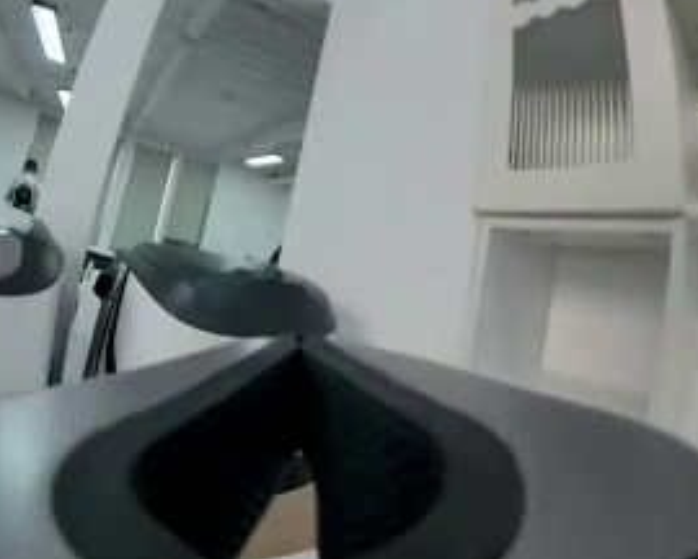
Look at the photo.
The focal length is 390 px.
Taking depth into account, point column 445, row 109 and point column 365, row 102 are 16.4 in apart.
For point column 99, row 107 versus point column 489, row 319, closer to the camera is point column 489, row 319.
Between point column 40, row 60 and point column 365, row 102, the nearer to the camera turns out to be point column 365, row 102.
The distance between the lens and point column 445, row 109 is 38.5 in.
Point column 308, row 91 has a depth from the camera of 129.8 in.
